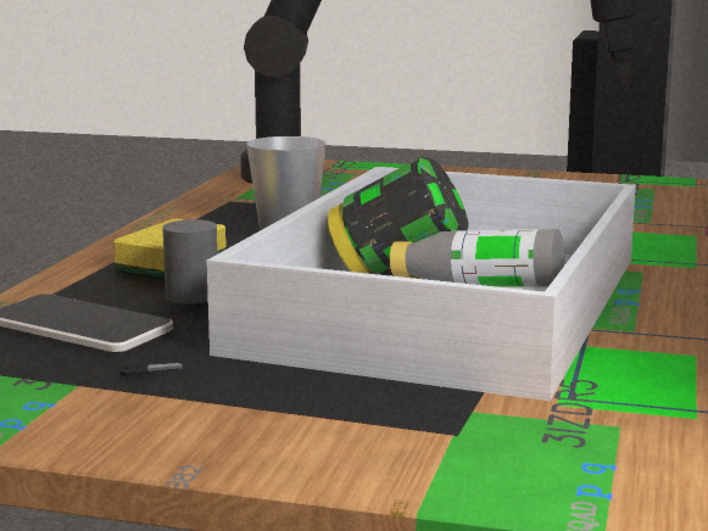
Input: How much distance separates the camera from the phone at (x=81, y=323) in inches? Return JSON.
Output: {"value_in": 38.6}
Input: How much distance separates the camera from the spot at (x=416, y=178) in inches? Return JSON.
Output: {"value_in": 41.3}
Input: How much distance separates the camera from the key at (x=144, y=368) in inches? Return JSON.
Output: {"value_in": 35.3}
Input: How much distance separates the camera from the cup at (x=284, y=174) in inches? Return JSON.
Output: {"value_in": 48.4}
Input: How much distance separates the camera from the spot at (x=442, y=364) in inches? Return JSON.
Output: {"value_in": 34.1}
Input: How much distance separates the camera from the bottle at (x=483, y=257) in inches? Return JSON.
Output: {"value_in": 39.0}
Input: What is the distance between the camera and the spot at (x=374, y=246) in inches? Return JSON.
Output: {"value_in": 41.8}
